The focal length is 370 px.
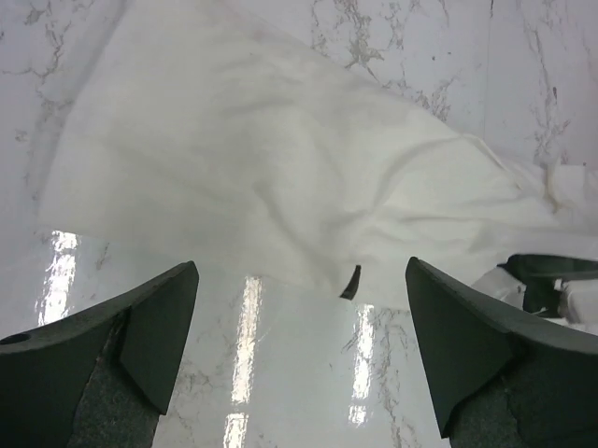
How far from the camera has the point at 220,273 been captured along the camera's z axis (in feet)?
0.802

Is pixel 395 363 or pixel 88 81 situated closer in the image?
pixel 88 81

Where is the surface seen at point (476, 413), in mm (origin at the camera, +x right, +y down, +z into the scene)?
(42, 46, 89)

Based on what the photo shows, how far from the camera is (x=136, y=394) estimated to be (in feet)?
0.312

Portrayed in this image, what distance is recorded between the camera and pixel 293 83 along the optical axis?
27.4 cm

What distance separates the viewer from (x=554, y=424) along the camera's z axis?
6.4 cm

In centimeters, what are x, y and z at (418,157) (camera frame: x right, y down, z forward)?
(9.7, -5.8, 31.1)

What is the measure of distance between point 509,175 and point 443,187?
7.5 centimetres

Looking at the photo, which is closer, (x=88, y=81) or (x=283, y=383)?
(x=88, y=81)

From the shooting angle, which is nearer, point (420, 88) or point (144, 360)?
point (144, 360)

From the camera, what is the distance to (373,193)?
0.982 feet

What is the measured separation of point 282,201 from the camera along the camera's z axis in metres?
0.266

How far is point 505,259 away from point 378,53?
0.705ft

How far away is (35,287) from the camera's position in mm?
200

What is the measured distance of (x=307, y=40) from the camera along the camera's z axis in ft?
0.923

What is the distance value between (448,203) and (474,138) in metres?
0.062

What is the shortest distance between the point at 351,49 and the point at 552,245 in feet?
0.829

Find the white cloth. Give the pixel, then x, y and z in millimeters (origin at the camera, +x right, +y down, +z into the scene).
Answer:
[262,159], at (-30, -47, 261)
